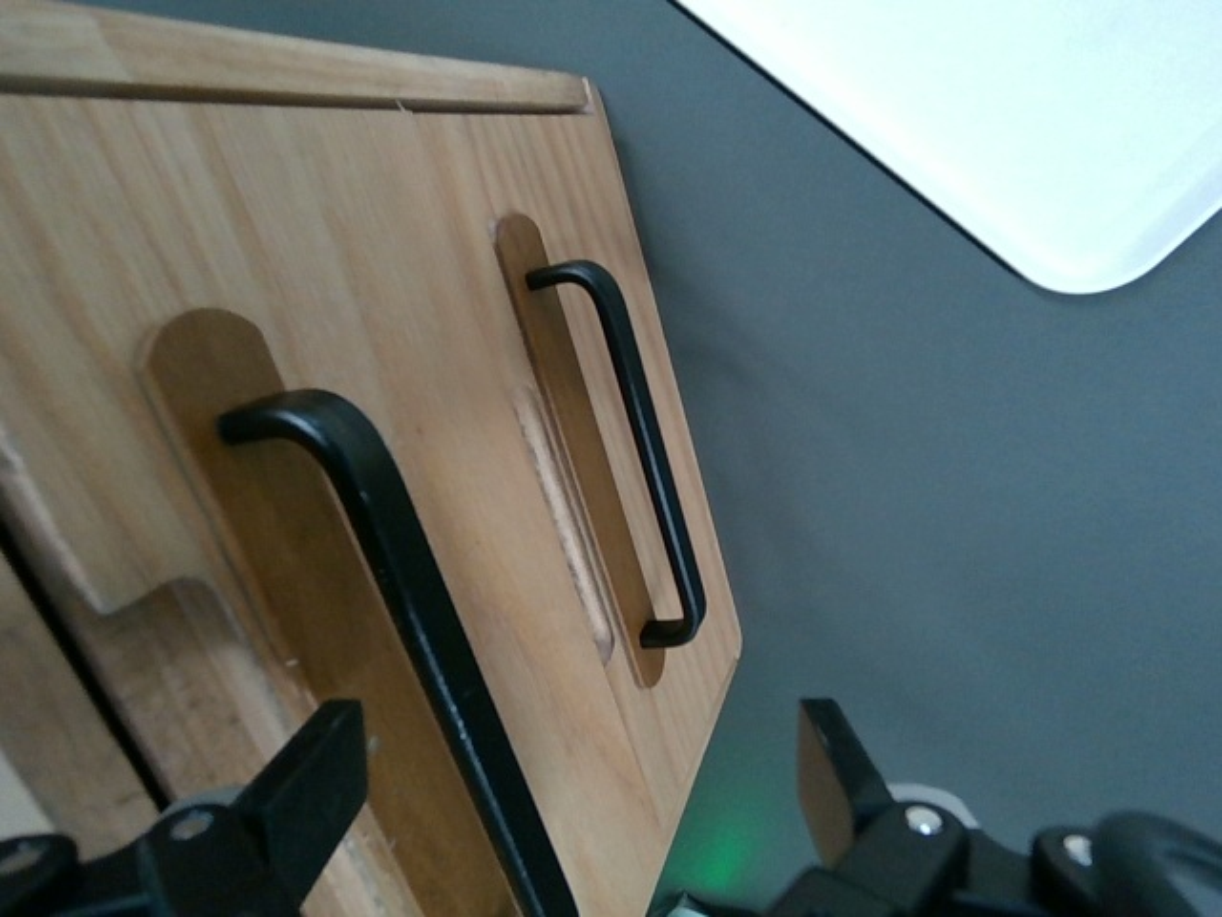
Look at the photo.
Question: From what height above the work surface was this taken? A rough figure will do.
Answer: 15 inches

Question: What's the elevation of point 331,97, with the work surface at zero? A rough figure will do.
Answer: 8 inches

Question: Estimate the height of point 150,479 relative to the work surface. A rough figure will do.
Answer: 12 inches

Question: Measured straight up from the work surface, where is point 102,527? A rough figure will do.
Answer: 12 inches

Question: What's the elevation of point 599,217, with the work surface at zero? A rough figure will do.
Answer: 2 inches

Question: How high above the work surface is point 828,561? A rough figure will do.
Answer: 0 inches

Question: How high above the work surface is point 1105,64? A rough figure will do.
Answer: 0 inches

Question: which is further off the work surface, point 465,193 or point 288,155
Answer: point 288,155

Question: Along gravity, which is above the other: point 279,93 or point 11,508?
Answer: point 11,508

